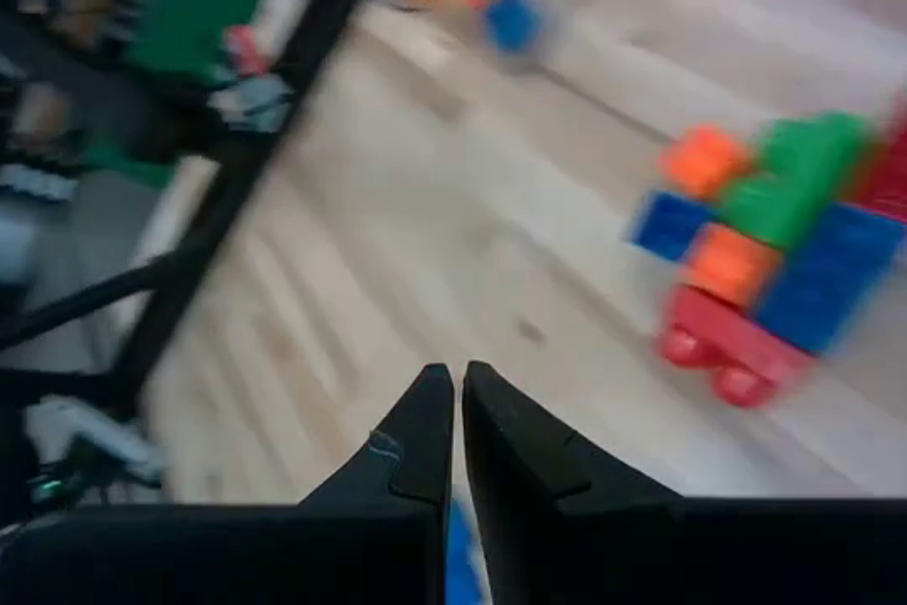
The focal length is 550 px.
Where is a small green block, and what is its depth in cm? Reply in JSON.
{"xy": [773, 202], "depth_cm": 25.3}
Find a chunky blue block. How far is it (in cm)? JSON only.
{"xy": [828, 274], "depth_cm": 24.3}
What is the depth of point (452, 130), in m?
0.436
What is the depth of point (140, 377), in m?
0.714
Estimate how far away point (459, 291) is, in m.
0.405
